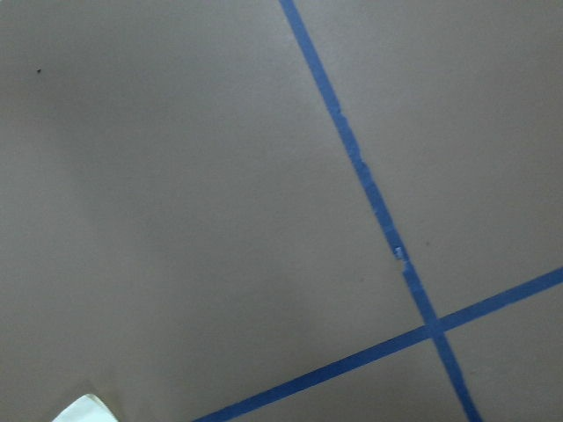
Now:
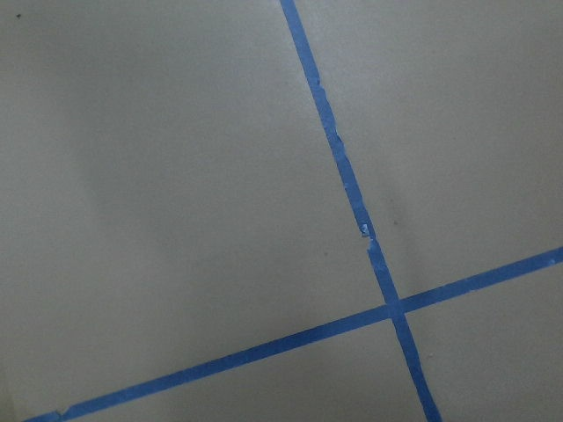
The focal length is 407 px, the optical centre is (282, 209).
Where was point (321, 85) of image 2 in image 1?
[342, 114]
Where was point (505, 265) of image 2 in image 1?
[540, 277]
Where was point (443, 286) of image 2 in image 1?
[480, 302]
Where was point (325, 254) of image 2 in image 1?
[361, 279]
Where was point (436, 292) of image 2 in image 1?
[474, 309]
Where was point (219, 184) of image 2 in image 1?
[250, 218]
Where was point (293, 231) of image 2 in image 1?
[327, 259]
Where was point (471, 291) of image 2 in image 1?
[509, 305]
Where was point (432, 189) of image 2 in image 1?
[461, 208]
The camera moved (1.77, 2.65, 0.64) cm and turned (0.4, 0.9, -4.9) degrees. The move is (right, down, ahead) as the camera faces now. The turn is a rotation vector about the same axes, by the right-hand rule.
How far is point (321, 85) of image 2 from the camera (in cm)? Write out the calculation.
In image 1: (342, 114)
Lens distortion: small
With the camera's turn undone = (342, 114) rotated by (-0.4, -0.9, 4.9) degrees = (343, 122)
Disparity in y = 122 - 85 = 37 px
Pixels from centre = 122 - 209 = -87 px
Depth = (focal length * move down - pixels from centre * move ahead) / disparity = (407 * 2.65 - (-87) * 0.64) / 37 = (1078.55 - (-55.68)) / 37 = 1134.23 / 37 = 30.7 cm
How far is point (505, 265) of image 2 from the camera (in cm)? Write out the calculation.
In image 1: (540, 277)
Lens distortion: small
With the camera's turn undone = (540, 277) rotated by (-0.4, -0.9, 4.9) degrees = (525, 301)
Disparity in y = 301 - 265 = 36 px
Pixels from centre = 301 - 209 = 92 px
Depth = (focal length * move down - pixels from centre * move ahead) / disparity = (407 * 2.65 - 92 * 0.64) / 36 = (1078.55 - 58.88) / 36 = 1019.67 / 36 = 28.3 cm
